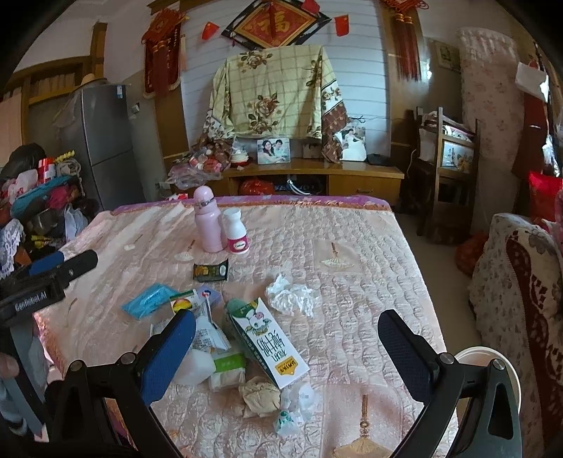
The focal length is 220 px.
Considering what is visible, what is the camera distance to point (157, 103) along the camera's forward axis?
1470 mm

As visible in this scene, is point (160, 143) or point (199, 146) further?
point (160, 143)

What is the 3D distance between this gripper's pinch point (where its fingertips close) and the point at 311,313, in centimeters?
22.2

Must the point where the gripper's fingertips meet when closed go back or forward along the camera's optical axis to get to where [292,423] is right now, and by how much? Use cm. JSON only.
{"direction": "forward", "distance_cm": 6.4}

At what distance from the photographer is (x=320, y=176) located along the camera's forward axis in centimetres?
147.4

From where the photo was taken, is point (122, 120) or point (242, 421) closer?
point (242, 421)

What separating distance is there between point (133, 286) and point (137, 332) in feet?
0.518

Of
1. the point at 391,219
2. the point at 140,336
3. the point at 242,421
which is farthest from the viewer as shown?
the point at 391,219

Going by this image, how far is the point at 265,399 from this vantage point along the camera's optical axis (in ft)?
0.672

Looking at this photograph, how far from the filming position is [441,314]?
2.593 feet

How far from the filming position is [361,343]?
0.299 m

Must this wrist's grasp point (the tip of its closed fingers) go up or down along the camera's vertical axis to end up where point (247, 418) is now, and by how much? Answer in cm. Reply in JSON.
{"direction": "down", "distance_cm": 17.9}

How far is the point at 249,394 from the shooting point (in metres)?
0.210

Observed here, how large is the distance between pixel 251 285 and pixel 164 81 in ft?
6.808

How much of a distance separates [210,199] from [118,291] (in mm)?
334

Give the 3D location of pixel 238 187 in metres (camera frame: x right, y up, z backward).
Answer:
(-0.347, 0.485, -1.629)

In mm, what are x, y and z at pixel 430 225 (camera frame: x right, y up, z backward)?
(971, 164, -1193)

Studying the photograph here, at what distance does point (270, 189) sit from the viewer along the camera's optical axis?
5.096ft

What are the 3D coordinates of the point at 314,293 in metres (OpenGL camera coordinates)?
(0.059, -0.081, -0.397)

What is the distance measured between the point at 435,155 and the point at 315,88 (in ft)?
2.994

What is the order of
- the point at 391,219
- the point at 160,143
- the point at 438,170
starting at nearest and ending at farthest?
the point at 391,219 < the point at 438,170 < the point at 160,143

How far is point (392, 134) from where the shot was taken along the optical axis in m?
1.384

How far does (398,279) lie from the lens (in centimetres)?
40.7

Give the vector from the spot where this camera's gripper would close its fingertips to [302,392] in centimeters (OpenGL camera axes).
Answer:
(2.2, -14.0, -9.7)

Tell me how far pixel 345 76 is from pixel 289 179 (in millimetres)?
960

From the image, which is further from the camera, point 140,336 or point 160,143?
point 160,143

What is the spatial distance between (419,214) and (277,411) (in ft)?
5.094
